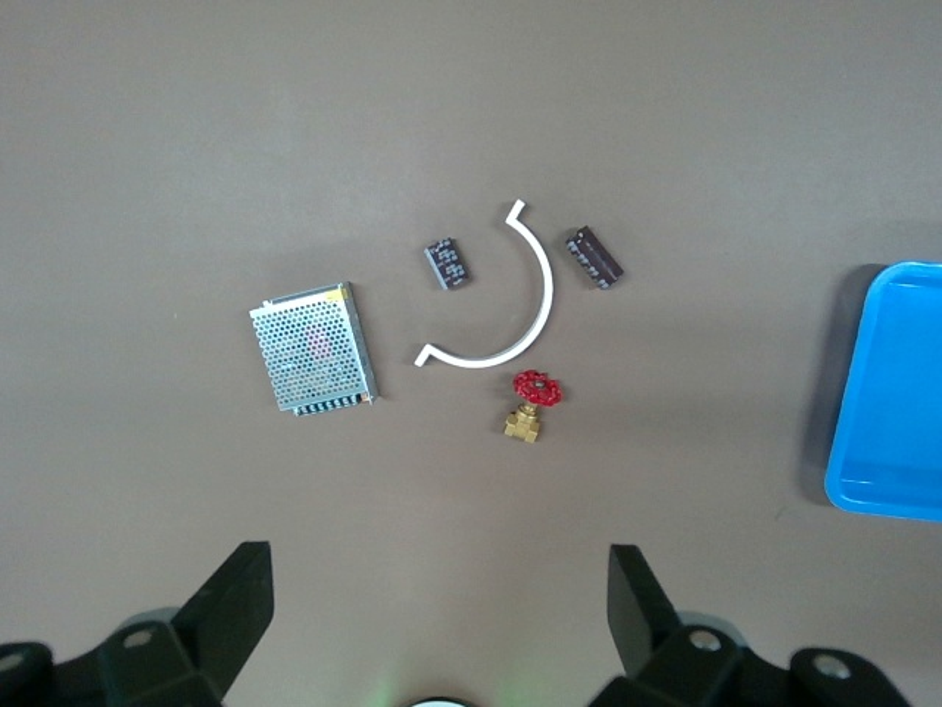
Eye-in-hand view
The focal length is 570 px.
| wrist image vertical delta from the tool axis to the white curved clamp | up by 3.5 centimetres |
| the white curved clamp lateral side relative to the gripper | left |
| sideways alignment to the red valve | right by 7.0 centimetres |
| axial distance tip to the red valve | 42.4 centimetres |
